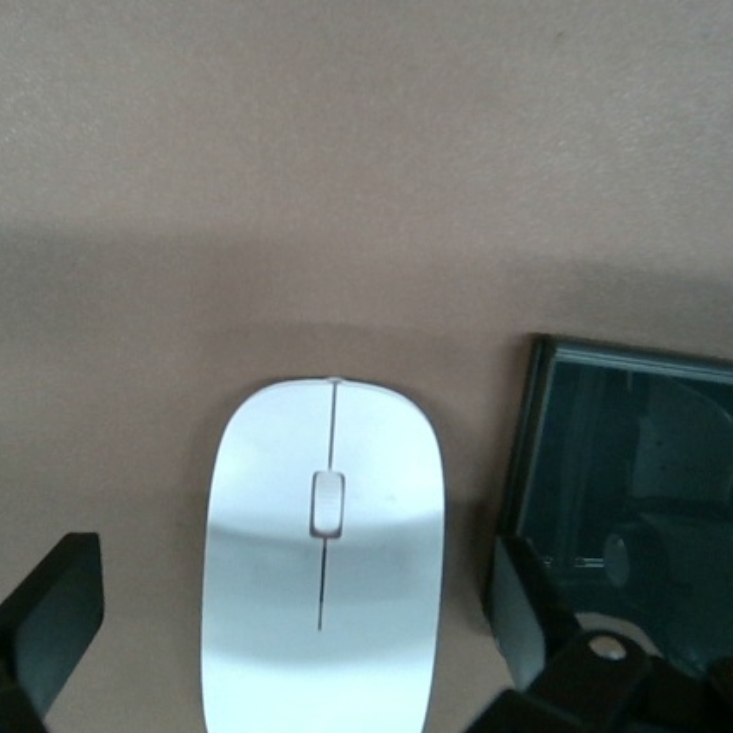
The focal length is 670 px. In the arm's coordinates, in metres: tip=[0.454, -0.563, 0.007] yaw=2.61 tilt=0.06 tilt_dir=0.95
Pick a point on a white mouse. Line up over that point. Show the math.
White mouse: pixel (327, 543)
Going straight down, the gripper lands at: (298, 578)
Gap right in the picture ≈ 0.007 m
Gap up in the picture ≈ 0.013 m
Picture right, in the arm's axes = (cos(yaw), sin(yaw)) = (cos(2.61), sin(2.61)) = (-0.862, 0.507)
Picture up, in the arm's axes = (-sin(yaw), cos(yaw)) = (-0.507, -0.862)
Move = gap right · picture right + gap up · picture up = 0.007 · (-0.862, 0.507) + 0.013 · (-0.507, -0.862) = (-0.013, -0.008) m
Goal = tip + move = (0.454, -0.563) + (-0.013, -0.008) = (0.441, -0.571) m
Length of the move = √((-0.013)² + (-0.008)²) = 0.015 m
Lined up to begin with (within 0.02 m)? 0.015 < 0.02, so yes
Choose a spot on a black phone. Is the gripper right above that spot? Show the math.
Black phone: pixel (682, 490)
Going straight down, the gripper lands at: (298, 578)
Gap right in the picture ≈ 0.091 m
Gap up in the picture ≈ 0.022 m
Picture right, in the arm's axes = (cos(yaw), sin(yaw)) = (cos(2.61), sin(2.61)) = (-0.862, 0.507)
Picture up, in the arm's axes = (-sin(yaw), cos(yaw)) = (-0.507, -0.862)
Move = gap right · picture right + gap up · picture up = 0.091 · (-0.862, 0.507) + 0.022 · (-0.507, -0.862) = (-0.090, 0.027) m
Goal = tip + move = (0.454, -0.563) + (-0.090, 0.027) = (0.364, -0.536) m
Length of the move = √((-0.090)² + 0.027²) = 0.094 m
Lined up (within 0.02 m)? 0.094 ≥ 0.02, so no
